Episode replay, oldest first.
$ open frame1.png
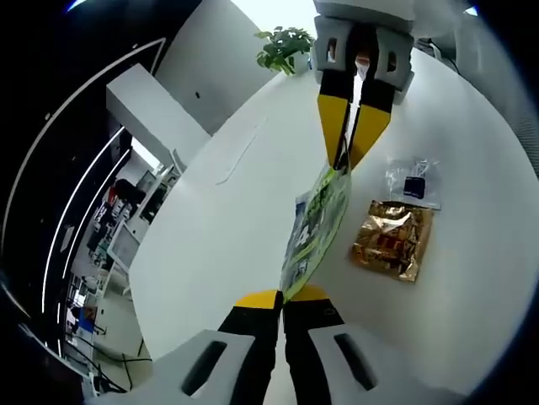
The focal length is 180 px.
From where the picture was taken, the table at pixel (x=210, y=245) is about 11.3 inches away.
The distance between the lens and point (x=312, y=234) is 3.8 inches.
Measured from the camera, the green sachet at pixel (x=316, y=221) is 4.0 inches away.
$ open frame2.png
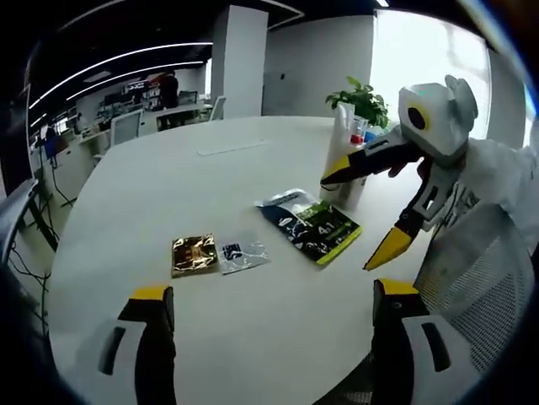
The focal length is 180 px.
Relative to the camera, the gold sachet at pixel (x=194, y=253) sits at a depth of 8.6 inches.
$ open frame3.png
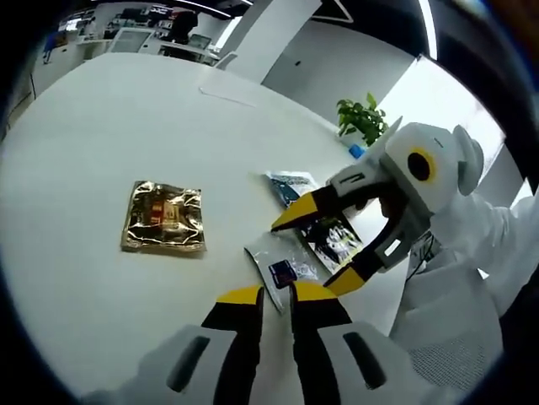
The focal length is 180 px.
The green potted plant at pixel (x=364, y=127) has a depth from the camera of 33.2 inches.
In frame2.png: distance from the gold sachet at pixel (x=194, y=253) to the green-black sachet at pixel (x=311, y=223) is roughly 7.2 inches
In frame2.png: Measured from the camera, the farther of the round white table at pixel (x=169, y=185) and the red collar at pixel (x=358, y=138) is the round white table.
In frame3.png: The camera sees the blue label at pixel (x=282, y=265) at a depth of 6.0 inches.
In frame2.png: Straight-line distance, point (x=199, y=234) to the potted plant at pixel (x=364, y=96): 41.5 inches.
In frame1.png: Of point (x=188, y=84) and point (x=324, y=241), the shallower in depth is point (x=324, y=241).
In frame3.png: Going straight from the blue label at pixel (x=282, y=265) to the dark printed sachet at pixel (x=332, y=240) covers 3.6 inches.
